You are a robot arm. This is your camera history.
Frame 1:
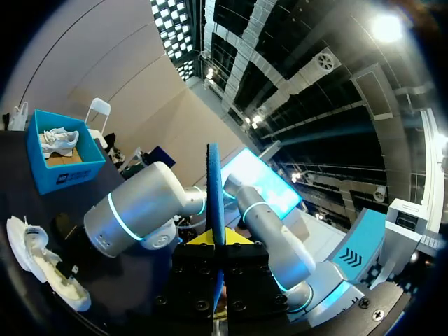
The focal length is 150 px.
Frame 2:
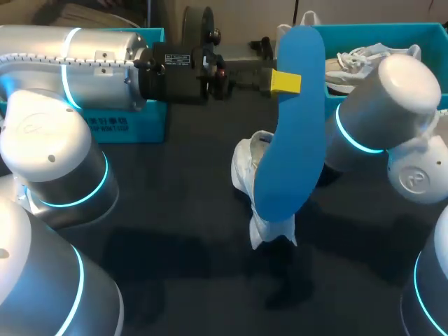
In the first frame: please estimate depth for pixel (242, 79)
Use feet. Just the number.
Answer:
18.6
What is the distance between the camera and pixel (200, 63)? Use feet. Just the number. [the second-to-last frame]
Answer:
23.0
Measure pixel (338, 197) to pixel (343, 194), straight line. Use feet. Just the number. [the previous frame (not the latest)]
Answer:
1.8
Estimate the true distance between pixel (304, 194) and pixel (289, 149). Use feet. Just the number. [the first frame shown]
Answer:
10.5
